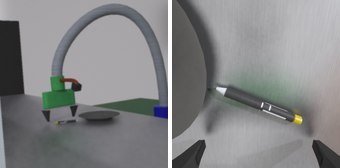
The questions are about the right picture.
**Next: the spot at (260,27) or the spot at (276,136), which is closer to the camera?**
In the comparison between the spot at (260,27) and the spot at (276,136), the closer to the camera is the spot at (260,27).

**So how far is the spot at (276,136) from the pen at (259,105) (cm)?**
The pen at (259,105) lies at a distance from the spot at (276,136) of about 4.5 cm.

**distance camera the spot at (214,59)
Give it in cm.**
Looking through the camera, the spot at (214,59) is about 12.5 cm away.

**How far back from the lens is the pen at (259,105) (cm)?**
In camera coordinates, the pen at (259,105) has a depth of 13.2 cm.

